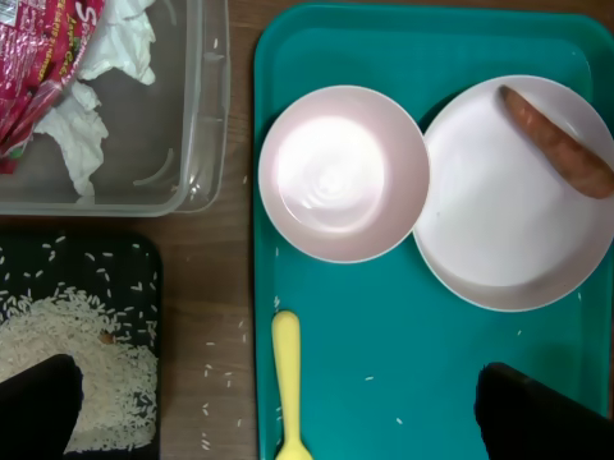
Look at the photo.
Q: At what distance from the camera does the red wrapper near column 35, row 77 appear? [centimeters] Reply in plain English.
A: The distance from the camera to the red wrapper near column 35, row 77 is 24.9 centimeters.
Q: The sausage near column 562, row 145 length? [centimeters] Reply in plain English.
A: Judging from the image, the sausage near column 562, row 145 is about 10.8 centimeters long.
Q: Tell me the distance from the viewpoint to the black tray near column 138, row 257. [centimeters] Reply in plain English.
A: The estimated depth of the black tray near column 138, row 257 from the camera is 31.2 centimeters.
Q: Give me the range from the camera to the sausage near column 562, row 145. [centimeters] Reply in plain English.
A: Looking through the camera, the sausage near column 562, row 145 is about 32.2 centimeters away.
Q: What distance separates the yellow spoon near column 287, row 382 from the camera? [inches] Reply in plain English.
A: Looking through the camera, the yellow spoon near column 287, row 382 is about 12.8 inches away.
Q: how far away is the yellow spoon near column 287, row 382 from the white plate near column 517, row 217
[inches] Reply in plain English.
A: Straight-line distance, the white plate near column 517, row 217 to the yellow spoon near column 287, row 382: 9.2 inches.
